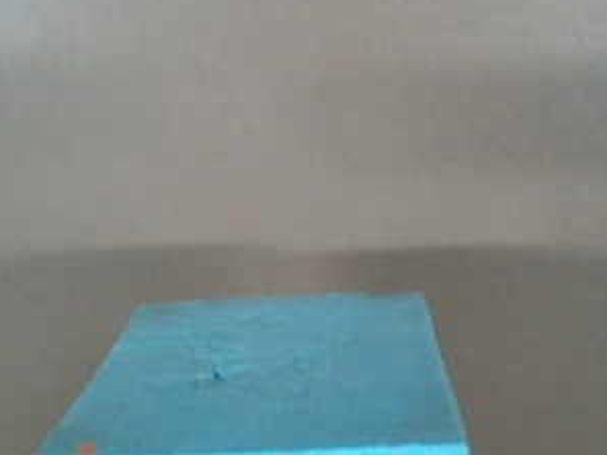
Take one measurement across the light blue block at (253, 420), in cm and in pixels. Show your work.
True span ≈ 5.9 cm
Edge pixels: (64, 420), (460, 420)
Apparent span = 460 - 64 = 396 px
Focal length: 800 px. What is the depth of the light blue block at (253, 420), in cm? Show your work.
Distance from the camera = focal length × true span / apparent span = 800 × 5.9 / 396 = 11.9 cm
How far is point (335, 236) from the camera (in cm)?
23.6
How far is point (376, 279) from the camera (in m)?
0.239
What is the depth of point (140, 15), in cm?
22.5
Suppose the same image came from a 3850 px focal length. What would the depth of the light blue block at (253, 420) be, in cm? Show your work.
Distance from the camera = focal length × true span / apparent span = 3850 × 5.9 / 396 = 57.4 cm
